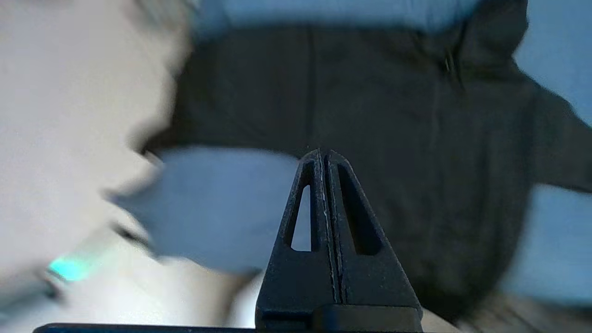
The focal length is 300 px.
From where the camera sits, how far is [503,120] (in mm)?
537

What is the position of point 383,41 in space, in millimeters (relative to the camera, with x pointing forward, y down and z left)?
(447, -193, -133)

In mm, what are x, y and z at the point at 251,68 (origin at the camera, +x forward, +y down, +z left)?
(479, -163, 69)

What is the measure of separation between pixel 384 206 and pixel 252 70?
323 mm

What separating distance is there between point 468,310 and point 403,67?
0.528 metres

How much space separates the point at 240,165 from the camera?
1.560 ft

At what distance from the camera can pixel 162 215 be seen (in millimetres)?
482

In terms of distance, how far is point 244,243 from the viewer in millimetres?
496

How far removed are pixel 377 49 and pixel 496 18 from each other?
0.611 feet

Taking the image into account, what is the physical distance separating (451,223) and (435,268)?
0.313ft

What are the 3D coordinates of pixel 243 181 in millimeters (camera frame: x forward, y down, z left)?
(477, 18, 82)

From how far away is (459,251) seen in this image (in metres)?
0.587

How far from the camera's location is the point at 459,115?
1.692 feet

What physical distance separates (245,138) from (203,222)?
5.82 inches

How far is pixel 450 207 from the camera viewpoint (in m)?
0.573

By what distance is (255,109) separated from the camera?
48.0 centimetres

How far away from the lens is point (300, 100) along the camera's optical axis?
1.637 ft

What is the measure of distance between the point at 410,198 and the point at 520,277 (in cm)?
36.2
